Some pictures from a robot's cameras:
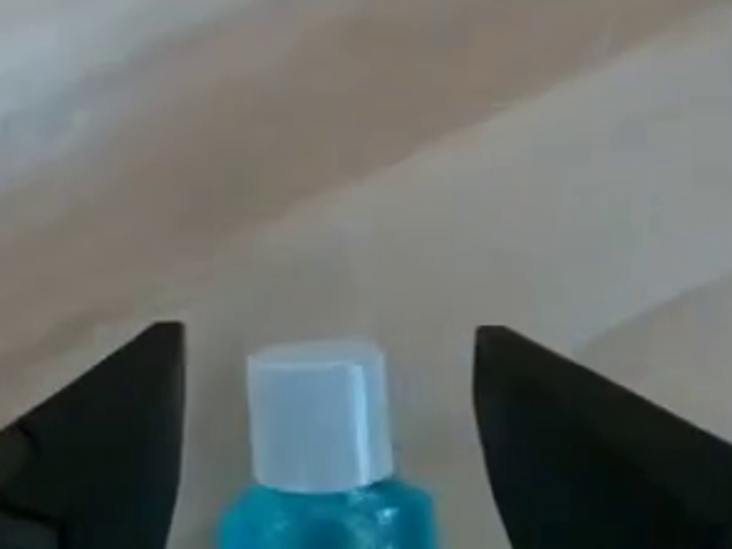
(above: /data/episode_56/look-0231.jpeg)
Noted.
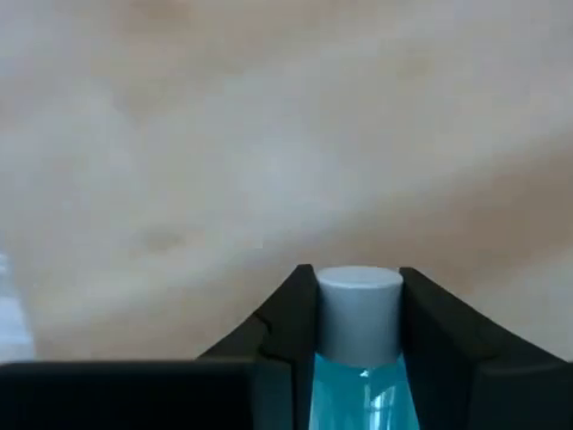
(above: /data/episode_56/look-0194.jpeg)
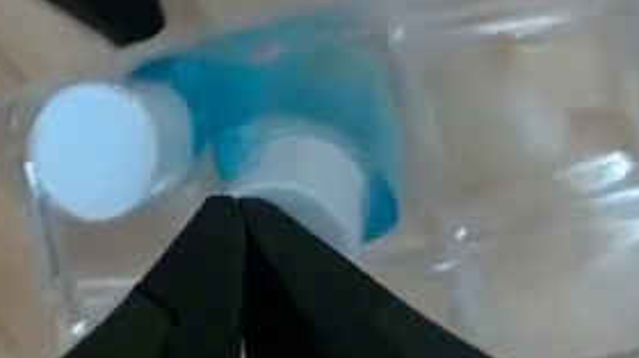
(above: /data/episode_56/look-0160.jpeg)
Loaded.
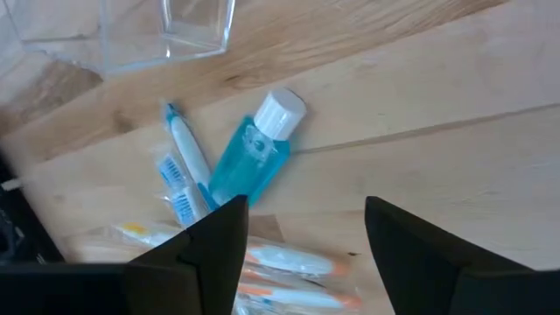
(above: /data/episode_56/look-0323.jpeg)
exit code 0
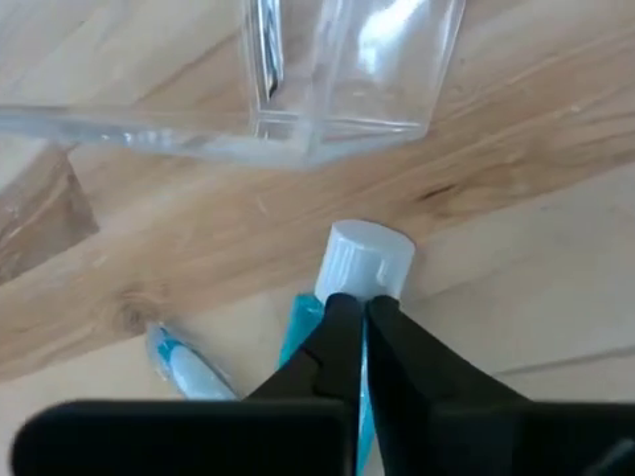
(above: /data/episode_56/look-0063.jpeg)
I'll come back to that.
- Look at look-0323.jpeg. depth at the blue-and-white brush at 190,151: 21 centimetres
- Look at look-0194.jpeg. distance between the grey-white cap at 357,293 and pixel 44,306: 15 centimetres
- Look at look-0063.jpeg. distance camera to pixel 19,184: 16 centimetres
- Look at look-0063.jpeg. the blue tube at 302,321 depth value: 12 centimetres
